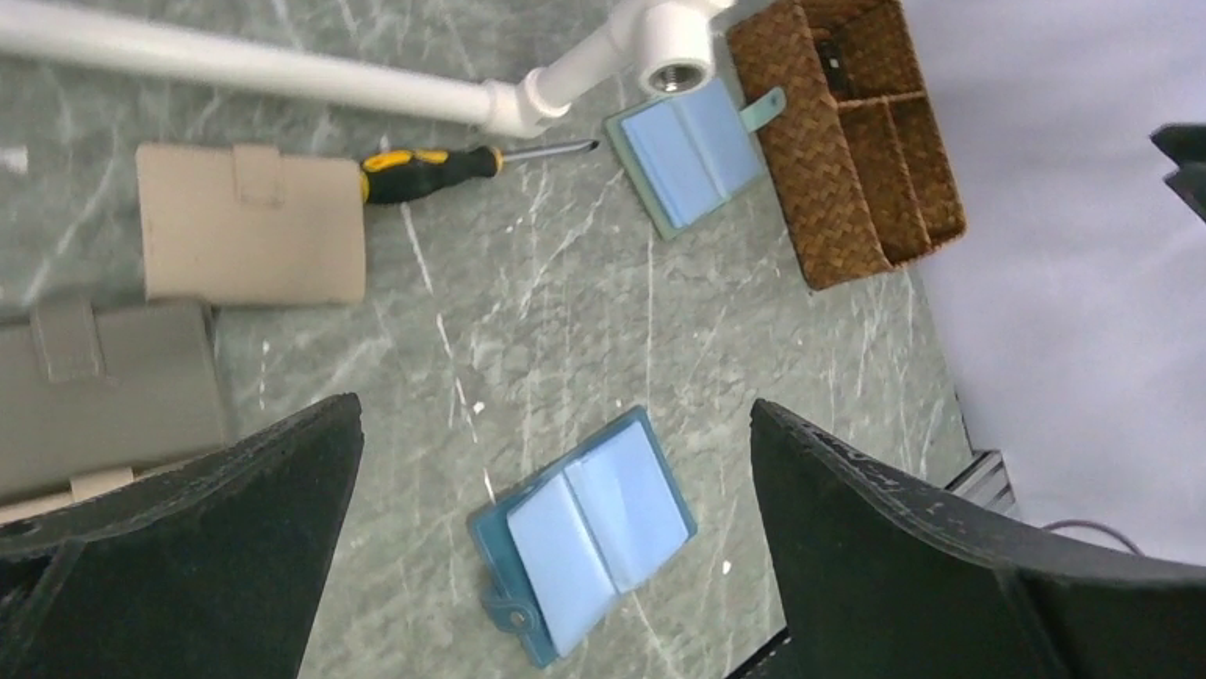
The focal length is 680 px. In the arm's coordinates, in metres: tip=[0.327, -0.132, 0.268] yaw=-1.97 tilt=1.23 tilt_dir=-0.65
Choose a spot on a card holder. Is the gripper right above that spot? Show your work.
Card holder: pixel (68, 390)
Spot straight below the gripper: (286, 467)
Error right in the picture ≈ -0.097 m
Error up in the picture ≈ 0.025 m
Picture right, in the arm's axes = (cos(yaw), sin(yaw)) = (cos(-1.97), sin(-1.97)) = (-0.389, -0.921)
Picture up, in the arm's axes = (-sin(yaw), cos(yaw)) = (0.921, -0.389)
Move = error right · picture right + error up · picture up = -0.097 · (-0.389, -0.921) + 0.025 · (0.921, -0.389) = (0.061, 0.080) m
Goal = tip + move = (0.327, -0.132) + (0.061, 0.080) = (0.388, -0.052) m
Length of the move = √(0.061² + 0.080²) = 0.101 m
Lined up (within 0.02 m)? 0.101 ≥ 0.02, so no
